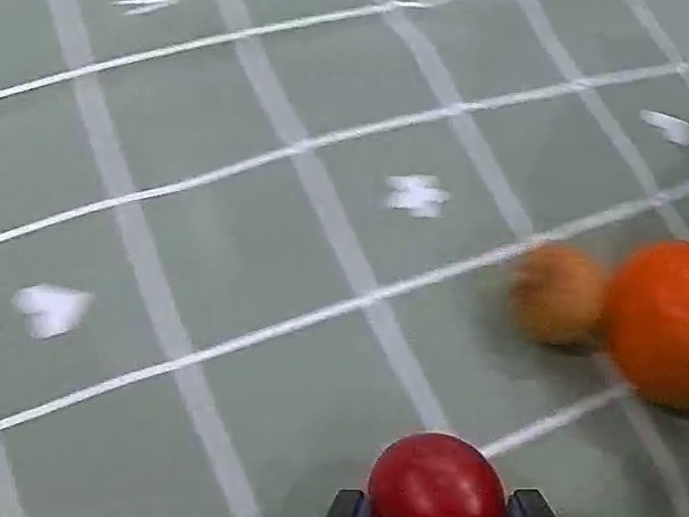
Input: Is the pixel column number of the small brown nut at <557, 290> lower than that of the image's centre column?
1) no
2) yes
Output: 1) no
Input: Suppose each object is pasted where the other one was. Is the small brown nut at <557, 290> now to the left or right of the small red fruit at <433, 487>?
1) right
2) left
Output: 2) left
